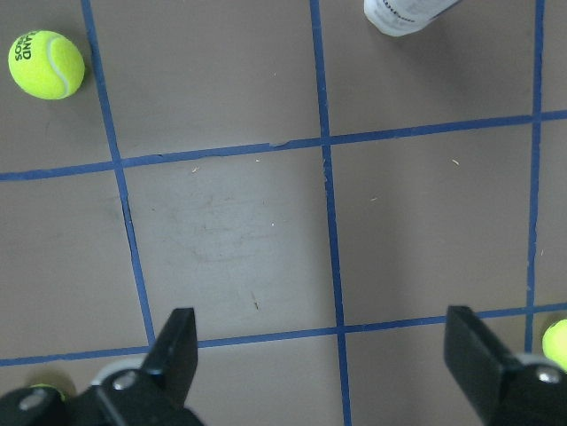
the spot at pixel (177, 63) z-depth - 45.0 centimetres
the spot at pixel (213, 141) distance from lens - 47.0 centimetres
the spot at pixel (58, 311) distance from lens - 51.6 centimetres
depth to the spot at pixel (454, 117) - 46.7 centimetres
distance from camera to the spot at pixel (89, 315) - 51.8 centimetres
